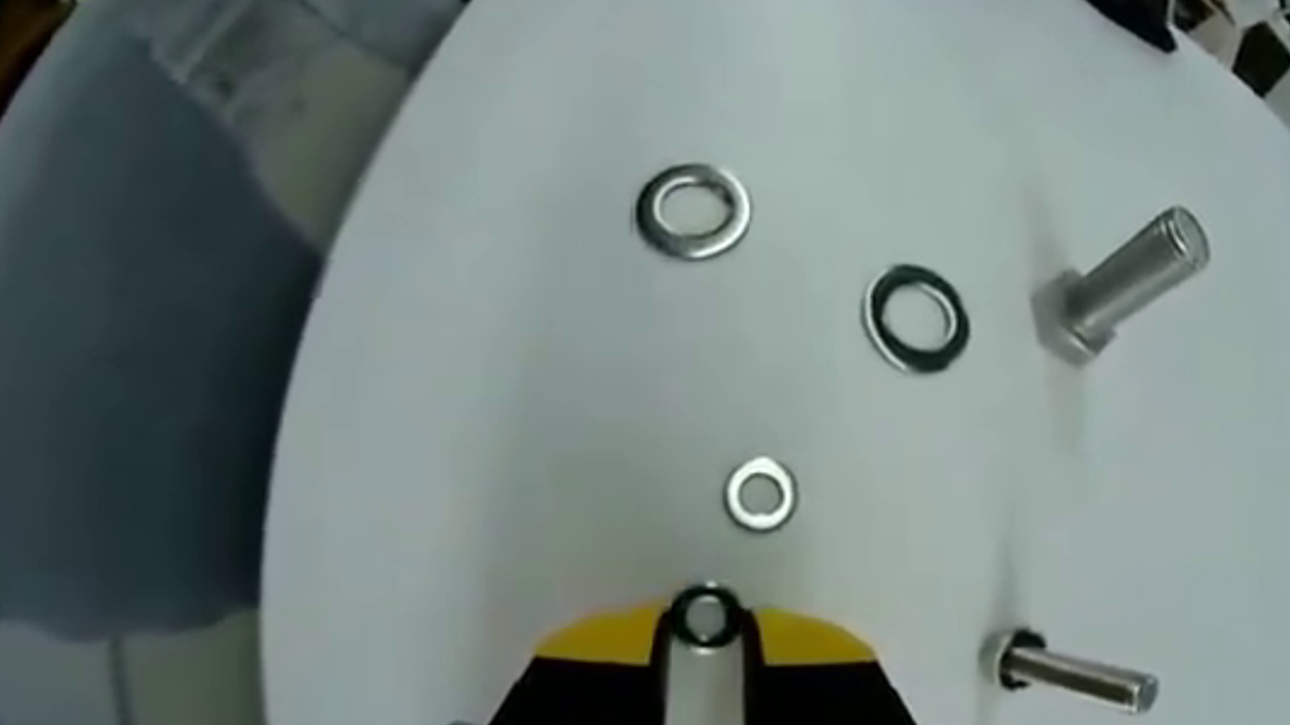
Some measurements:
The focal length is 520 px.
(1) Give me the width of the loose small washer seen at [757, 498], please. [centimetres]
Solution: ~1.9 cm
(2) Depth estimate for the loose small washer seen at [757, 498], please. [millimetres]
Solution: ~129 mm
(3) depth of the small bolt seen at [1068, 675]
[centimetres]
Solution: ~8.0 cm
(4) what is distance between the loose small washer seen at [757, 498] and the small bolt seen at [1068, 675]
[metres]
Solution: ~0.093 m
